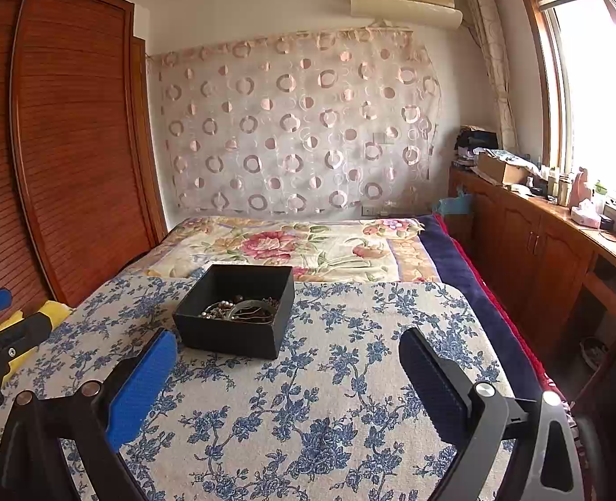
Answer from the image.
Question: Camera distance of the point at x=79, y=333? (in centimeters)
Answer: 31.7

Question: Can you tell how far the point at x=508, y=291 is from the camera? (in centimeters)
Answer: 126.2

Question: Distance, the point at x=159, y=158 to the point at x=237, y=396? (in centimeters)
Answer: 241.1

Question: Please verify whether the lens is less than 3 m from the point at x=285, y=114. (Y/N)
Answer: Y.

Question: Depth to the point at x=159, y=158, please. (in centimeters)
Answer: 207.7

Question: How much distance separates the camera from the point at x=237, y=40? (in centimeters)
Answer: 165.6

